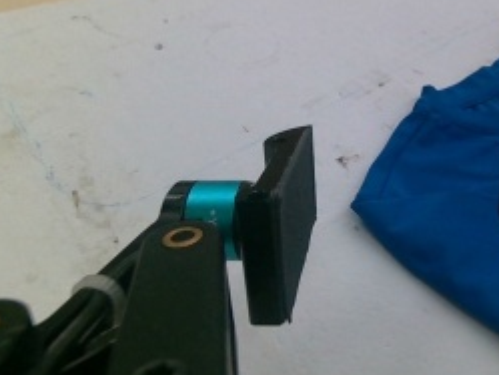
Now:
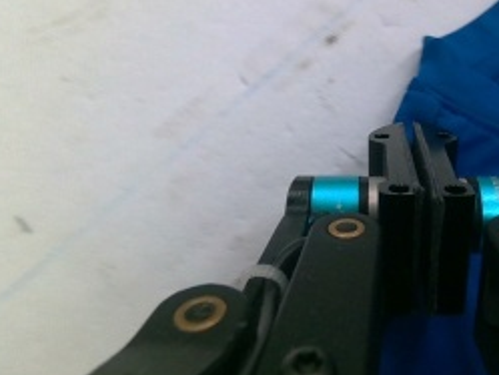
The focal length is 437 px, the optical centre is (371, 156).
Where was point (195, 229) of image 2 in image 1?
[318, 141]
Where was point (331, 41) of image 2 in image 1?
[381, 85]
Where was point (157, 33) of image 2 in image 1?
[301, 71]
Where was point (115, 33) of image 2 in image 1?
[282, 69]
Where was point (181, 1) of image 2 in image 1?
[312, 61]
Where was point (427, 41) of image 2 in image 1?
[426, 88]
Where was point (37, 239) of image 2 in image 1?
[251, 134]
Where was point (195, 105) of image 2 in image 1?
[318, 99]
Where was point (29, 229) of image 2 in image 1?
[247, 131]
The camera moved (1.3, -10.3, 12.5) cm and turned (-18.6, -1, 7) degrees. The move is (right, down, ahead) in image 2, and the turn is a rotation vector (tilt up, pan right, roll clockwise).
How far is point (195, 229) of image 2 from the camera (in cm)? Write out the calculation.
In image 1: (318, 141)
Lens distortion: small
With the camera's turn undone = (318, 141) rotated by (18.6, 1, -7) degrees = (312, -1)
Disparity in y = -1 - 229 = -230 px
Pixels from centre = -1 - 156 = -157 px
Depth = (focal length * move down - pixels from centre * move ahead) / disparity = (437 * (-10.3) - (-157) * 12.5) / (-230) = (-4501.1 - (-1962.5)) / (-230) = -2538.6 / (-230) = 11.0 cm
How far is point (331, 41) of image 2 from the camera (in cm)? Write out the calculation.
In image 1: (381, 85)
Lens distortion: small
With the camera's turn undone = (381, 85) rotated by (18.6, 1, -7) degrees = (371, -76)
Disparity in y = -76 - 41 = -117 px
Pixels from centre = -76 - 156 = -232 px
Depth = (focal length * move down - pixels from centre * move ahead) / disparity = (437 * (-10.3) - (-232) * 12.5) / (-117) = (-4501.1 - (-2900)) / (-117) = -1601.1 / (-117) = 13.7 cm
